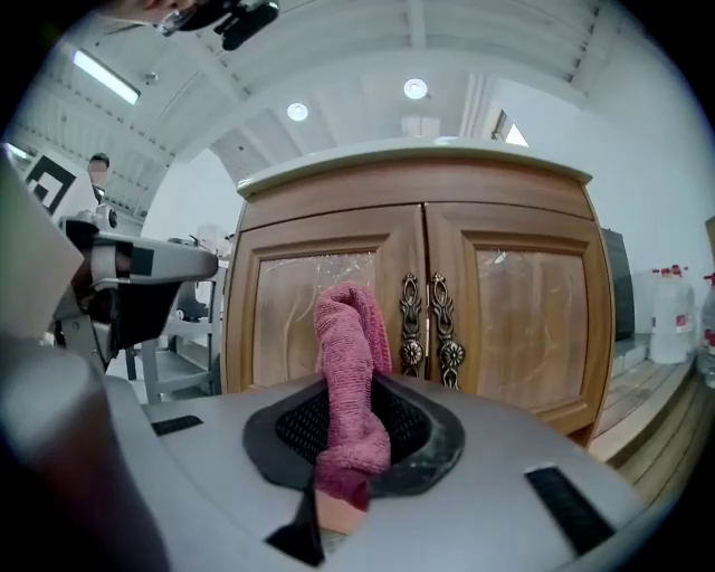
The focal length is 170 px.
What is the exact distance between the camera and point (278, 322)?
0.202 m

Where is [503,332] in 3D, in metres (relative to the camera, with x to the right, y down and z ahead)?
(0.138, 0.042, 0.130)

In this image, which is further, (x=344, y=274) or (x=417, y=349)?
(x=344, y=274)

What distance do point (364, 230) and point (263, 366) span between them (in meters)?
0.220

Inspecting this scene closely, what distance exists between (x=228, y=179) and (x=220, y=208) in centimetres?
80.2

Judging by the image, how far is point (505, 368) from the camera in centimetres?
12.3

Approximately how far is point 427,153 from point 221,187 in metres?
4.687

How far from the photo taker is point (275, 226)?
21.8 cm

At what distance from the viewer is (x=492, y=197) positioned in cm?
14.5

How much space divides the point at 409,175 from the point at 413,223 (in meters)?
0.065

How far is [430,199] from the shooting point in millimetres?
164

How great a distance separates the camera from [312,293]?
7.68 inches

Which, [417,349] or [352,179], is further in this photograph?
[352,179]

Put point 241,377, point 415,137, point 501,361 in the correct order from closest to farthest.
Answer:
point 501,361, point 415,137, point 241,377

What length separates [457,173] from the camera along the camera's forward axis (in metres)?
0.158

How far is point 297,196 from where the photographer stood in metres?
0.212

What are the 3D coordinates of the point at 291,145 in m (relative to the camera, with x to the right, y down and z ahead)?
(-2.411, -5.029, 4.650)

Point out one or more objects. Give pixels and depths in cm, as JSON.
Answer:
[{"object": "door handles", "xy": [448, 352], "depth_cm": 13.7}]
